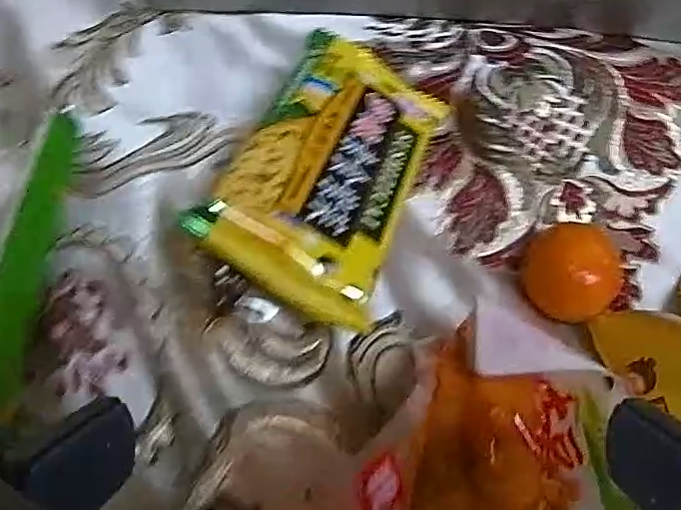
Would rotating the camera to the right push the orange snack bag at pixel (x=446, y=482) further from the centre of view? no
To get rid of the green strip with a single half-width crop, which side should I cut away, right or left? left
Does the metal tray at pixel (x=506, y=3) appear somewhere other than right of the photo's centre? no
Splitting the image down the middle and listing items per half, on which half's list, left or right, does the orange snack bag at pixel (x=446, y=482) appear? right
